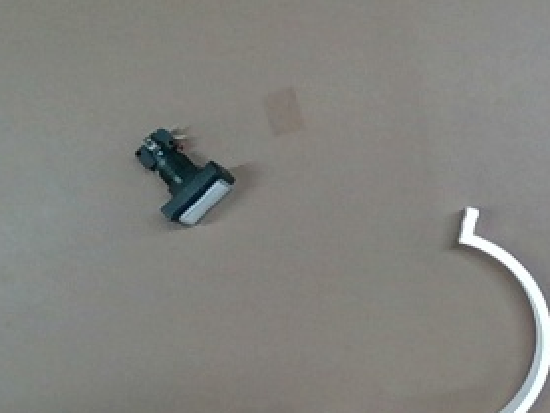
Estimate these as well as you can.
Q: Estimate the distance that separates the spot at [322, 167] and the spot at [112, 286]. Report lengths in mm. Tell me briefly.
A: Straight line: 174 millimeters.
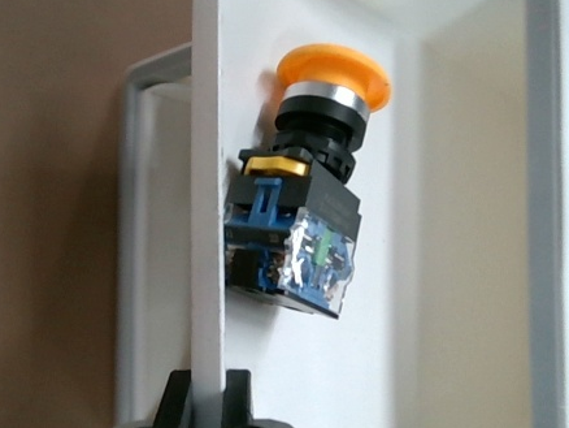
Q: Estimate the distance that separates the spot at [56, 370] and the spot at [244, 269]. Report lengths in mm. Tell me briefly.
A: Straight line: 233 millimeters.
